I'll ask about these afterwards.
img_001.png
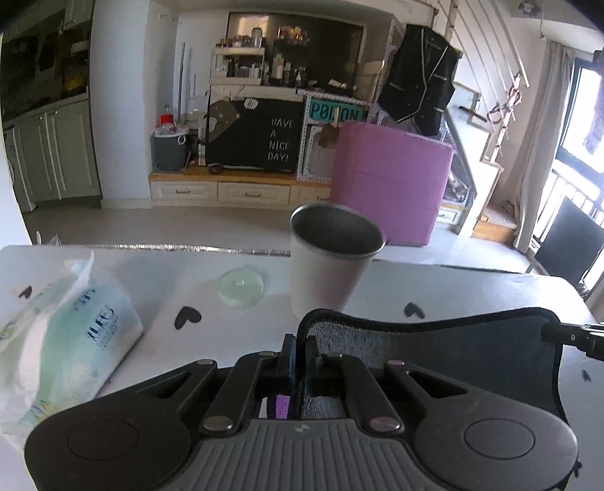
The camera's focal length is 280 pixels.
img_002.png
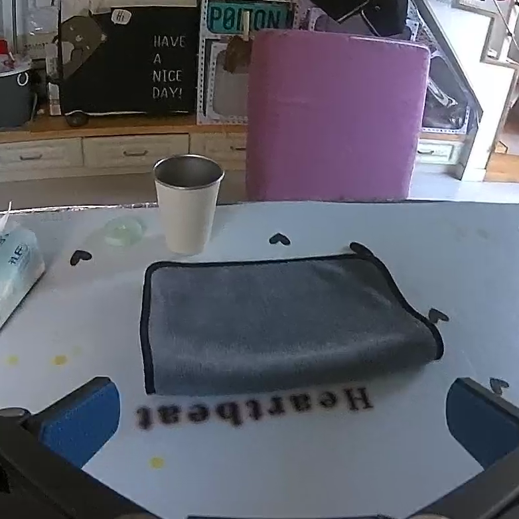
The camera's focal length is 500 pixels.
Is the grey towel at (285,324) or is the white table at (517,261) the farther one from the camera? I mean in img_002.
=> The white table lies farther out.
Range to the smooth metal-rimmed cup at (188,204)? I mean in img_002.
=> That's 55.6 centimetres.
